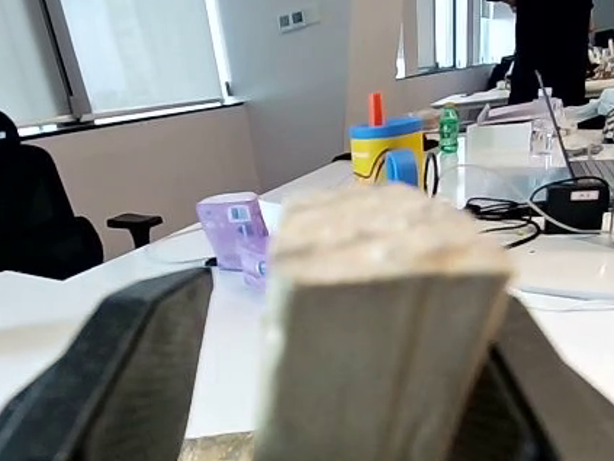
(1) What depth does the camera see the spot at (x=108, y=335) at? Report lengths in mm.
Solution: Around 62 millimetres.
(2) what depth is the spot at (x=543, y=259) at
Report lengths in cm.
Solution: 58.8 centimetres or so.
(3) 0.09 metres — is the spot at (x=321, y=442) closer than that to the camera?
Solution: yes
